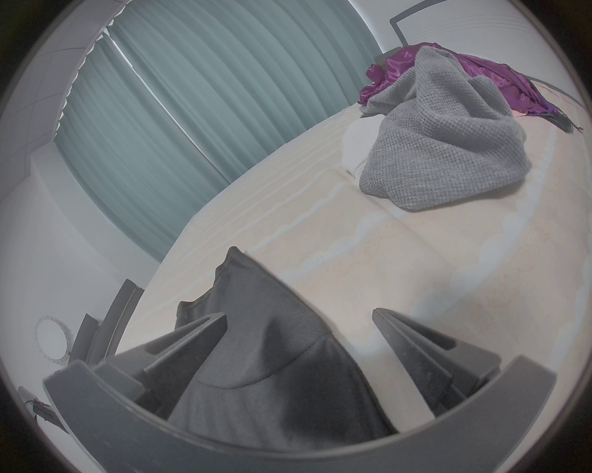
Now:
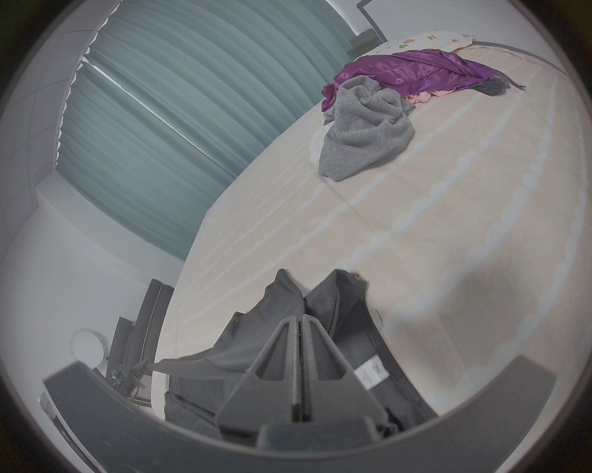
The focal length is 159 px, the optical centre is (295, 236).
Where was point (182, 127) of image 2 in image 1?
[183, 119]
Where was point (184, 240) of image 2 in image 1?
[166, 242]
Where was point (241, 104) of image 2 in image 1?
[250, 105]
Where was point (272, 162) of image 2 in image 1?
[274, 169]
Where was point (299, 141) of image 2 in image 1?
[314, 146]
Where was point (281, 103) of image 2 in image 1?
[293, 111]
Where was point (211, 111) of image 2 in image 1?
[217, 107]
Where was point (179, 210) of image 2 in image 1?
[165, 209]
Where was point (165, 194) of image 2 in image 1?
[153, 189]
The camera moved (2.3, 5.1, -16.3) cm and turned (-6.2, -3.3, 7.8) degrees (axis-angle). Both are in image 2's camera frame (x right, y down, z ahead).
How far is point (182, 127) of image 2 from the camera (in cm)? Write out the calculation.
Match in image 1: (183, 119)
Lens distortion: too large to triangulate
Depth by eye ≈ 103.5 cm
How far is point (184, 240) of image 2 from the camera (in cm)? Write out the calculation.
Match in image 1: (166, 242)
Lens distortion: too large to triangulate
Depth by eye ≈ 189.5 cm
